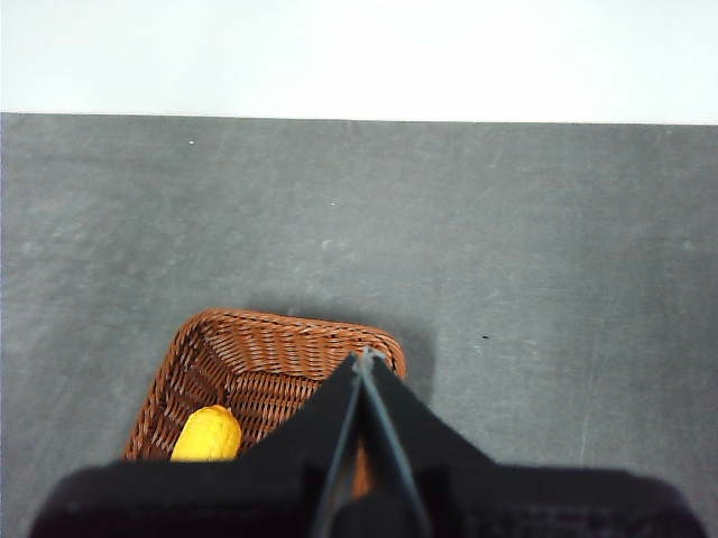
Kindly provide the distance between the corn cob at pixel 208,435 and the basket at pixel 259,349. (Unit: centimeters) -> 8.3 centimeters
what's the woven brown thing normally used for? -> holding or carrying things
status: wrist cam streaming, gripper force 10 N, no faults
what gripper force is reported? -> 10 N
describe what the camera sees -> A black gripper hangs over a brown wicker basket with a yellow item inside, on a dark grey surface with a white area beyond it.
